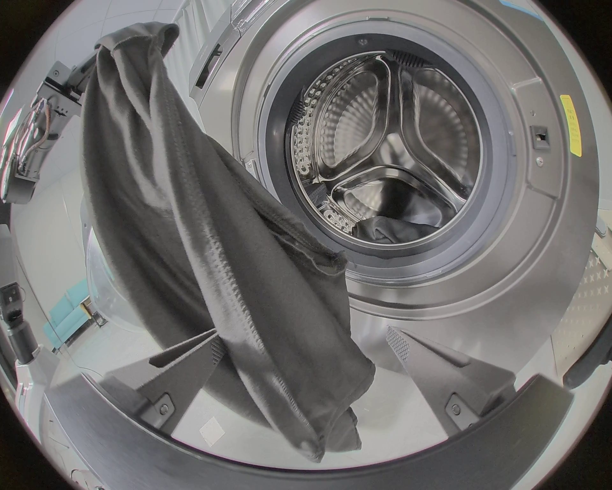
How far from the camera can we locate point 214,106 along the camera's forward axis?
9.67 inches

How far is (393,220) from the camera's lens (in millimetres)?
363

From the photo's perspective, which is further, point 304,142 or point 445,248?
point 304,142

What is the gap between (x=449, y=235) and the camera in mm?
183

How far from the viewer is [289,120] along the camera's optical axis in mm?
236

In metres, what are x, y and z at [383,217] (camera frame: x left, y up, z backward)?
(-0.184, 0.066, -0.379)

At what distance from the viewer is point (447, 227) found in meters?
0.195

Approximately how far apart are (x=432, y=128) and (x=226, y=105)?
45.7 centimetres

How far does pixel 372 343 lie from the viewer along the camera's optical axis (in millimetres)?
322

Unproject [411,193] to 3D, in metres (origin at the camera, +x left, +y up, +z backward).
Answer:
(-0.294, 0.145, -0.411)

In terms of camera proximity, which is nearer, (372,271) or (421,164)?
(372,271)

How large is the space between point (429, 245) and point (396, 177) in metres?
0.255

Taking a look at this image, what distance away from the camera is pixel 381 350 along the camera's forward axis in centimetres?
31.7

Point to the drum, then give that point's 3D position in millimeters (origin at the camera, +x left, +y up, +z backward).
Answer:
(388, 147), at (-207, 249, -363)

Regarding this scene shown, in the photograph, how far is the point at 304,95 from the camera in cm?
20.9

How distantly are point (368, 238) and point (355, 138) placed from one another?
28.3cm

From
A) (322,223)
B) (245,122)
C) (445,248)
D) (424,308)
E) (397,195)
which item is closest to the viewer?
(445,248)

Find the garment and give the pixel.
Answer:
(210, 254)

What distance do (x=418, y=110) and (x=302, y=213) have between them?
15.36 inches
